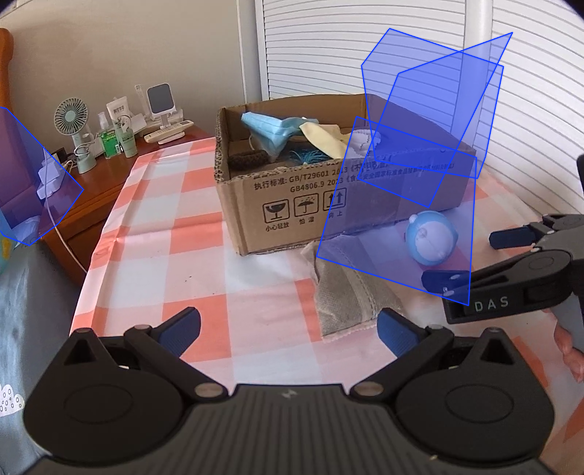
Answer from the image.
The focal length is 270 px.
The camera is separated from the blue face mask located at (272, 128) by 304 mm.
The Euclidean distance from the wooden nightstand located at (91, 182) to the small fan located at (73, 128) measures 185 mm.
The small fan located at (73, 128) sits 490 mm from the camera.
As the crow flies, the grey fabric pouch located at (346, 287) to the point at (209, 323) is 104 mm.
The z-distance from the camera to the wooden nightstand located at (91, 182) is 506 mm.
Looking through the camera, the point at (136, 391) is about 53 mm away.
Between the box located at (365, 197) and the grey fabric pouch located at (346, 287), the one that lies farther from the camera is the box.
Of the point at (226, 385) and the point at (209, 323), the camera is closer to the point at (226, 385).
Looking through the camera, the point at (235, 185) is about 185 mm away.
